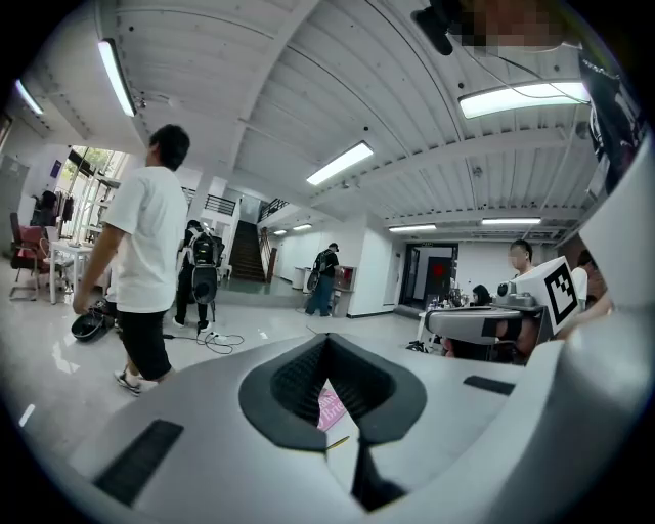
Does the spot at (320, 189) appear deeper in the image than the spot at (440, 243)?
no
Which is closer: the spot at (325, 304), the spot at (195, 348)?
the spot at (195, 348)
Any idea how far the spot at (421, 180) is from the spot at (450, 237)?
270 cm
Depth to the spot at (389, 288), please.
479 cm
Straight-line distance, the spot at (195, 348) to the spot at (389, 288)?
499 cm
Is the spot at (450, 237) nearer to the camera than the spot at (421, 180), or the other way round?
the spot at (421, 180)
